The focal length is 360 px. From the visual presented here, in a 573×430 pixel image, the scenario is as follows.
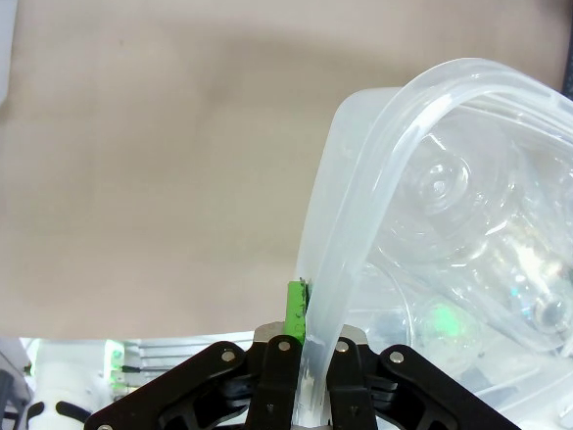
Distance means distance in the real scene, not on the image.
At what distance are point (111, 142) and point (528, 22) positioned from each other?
0.51m

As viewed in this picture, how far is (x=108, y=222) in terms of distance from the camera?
1.057 feet

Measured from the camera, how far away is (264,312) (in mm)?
459

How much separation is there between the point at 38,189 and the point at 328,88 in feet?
1.01

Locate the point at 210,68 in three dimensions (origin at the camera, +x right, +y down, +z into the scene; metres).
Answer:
(-0.068, -0.133, 0.297)

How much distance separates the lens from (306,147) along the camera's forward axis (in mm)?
373

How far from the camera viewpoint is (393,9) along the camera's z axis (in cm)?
33.6

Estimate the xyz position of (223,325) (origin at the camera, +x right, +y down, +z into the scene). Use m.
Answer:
(-0.081, 0.143, 0.441)

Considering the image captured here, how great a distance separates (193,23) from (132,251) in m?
0.23

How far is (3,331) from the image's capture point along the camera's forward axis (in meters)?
0.32

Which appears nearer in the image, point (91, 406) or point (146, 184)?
point (146, 184)

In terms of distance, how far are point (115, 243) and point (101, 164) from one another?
86mm

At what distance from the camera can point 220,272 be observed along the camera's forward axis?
0.40 meters

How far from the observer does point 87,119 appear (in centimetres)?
27.2

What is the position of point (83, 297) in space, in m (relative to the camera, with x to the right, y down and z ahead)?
(-0.226, 0.091, 0.345)

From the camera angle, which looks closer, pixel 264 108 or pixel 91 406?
pixel 264 108

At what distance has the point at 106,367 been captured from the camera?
0.52 metres

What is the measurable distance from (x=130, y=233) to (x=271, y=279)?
183 mm

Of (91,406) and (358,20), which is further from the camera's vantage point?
(91,406)

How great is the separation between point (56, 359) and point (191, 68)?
49.2 cm

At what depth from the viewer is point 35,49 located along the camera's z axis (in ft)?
0.73
